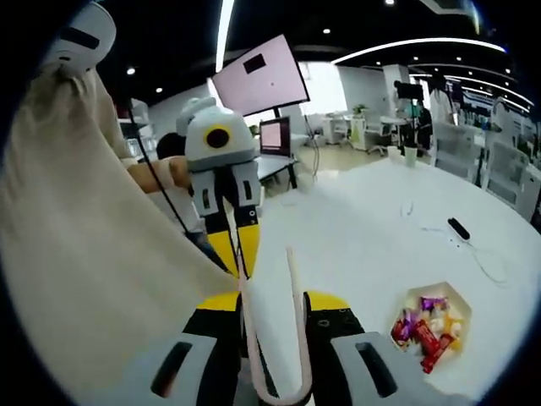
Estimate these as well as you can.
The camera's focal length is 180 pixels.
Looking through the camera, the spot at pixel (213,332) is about six centimetres away.
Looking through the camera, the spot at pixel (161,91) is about two hundred ninety-seven centimetres away.
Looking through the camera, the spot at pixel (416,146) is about seventy centimetres away.
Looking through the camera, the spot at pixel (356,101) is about four hundred thirty-four centimetres away.
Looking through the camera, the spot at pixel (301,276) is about forty-three centimetres away.
